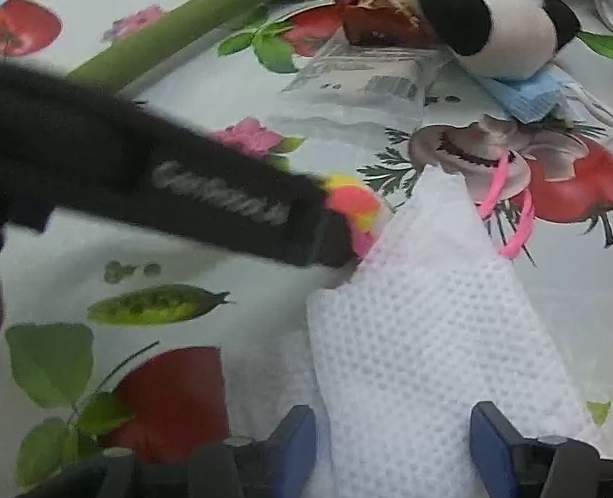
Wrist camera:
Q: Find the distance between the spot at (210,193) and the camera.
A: Around 102 millimeters.
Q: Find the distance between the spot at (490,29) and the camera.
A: Around 235 millimeters.
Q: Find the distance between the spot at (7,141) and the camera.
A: Around 76 millimeters.
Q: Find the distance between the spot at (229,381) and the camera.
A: Around 187 millimeters.
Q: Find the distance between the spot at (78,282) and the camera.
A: Around 224 millimeters.
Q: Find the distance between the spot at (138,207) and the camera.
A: Around 93 millimeters.
